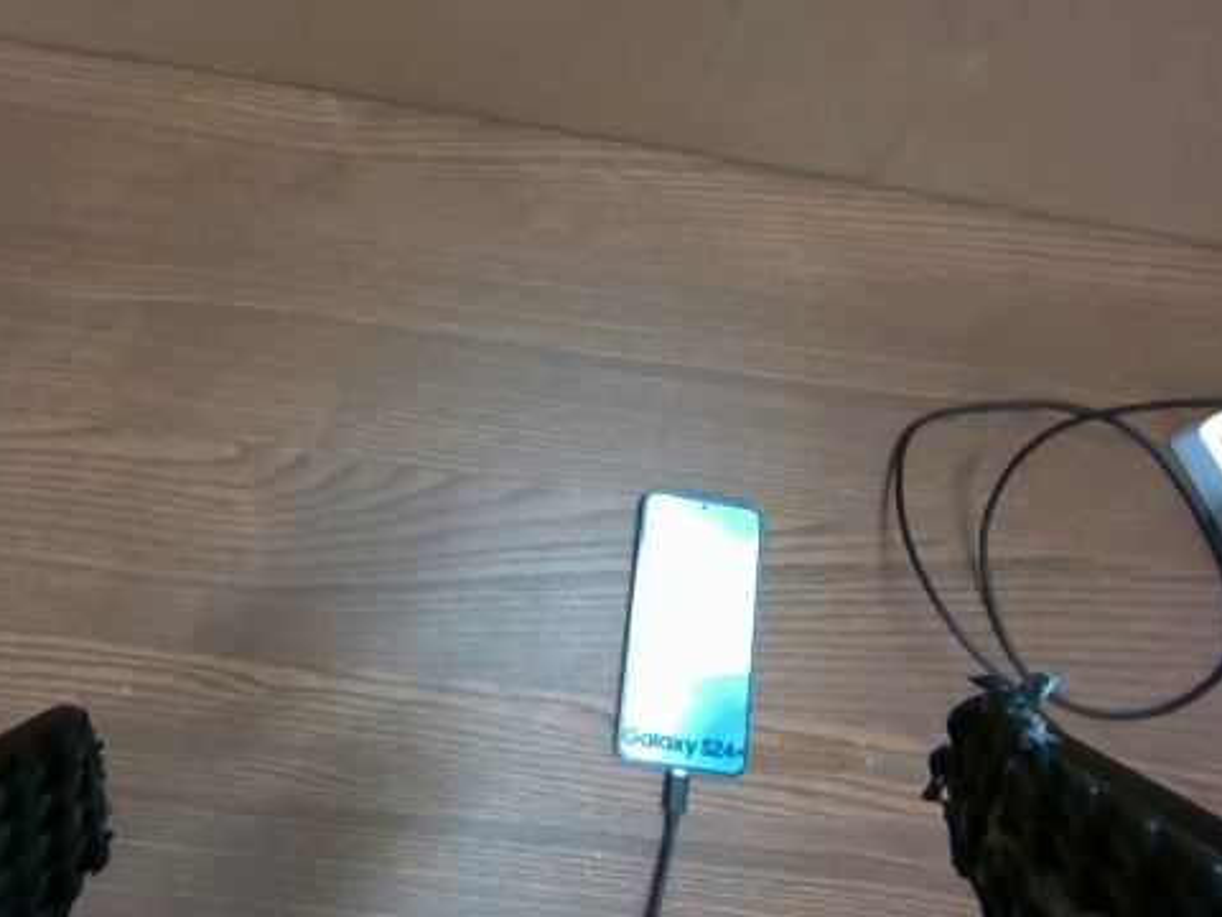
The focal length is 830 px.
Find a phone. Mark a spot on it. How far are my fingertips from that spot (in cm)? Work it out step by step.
Where the fingertips would meet: at (492, 753), depth: about 9.5 cm
Phone: at (693, 594), depth: about 49.1 cm
Ahead = object depth - fingertip depth = 49.1 - 9.5 = 39.6 cm
Right of the fingertips: about 11.5 cm
Down from the fingertips: about 4.6 cm
Distance = sqrt(ahead^2 + right^2 + down^2) = sqrt(39.6^2 + 11.5^2 + 4.6^2) = 41.5 cm
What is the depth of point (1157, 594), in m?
0.53
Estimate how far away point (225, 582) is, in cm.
47.0
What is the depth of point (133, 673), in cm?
45.1
